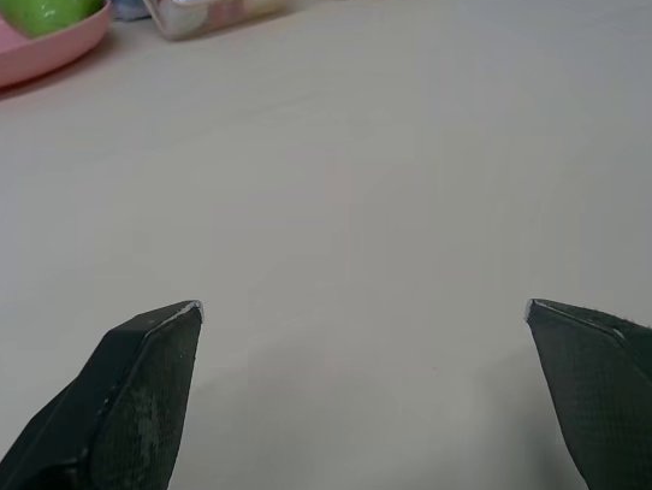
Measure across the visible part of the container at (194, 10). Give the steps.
Physical size ≈ 10.4 cm
Opposite edges: (150, 10), (276, 10)
Apparent size = 276 − 150 = 126 px
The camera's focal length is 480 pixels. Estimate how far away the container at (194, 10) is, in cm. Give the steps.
Distance = focal length × physical size / apparent size = 480 × 10.4 / 126 = 39.6 cm
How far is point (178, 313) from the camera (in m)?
0.088
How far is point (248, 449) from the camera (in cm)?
10.6
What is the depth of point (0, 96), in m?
0.356
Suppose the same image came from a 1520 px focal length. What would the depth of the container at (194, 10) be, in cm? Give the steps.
Distance = focal length × physical size / apparent size = 1520 × 10.4 / 126 = 125.5 cm
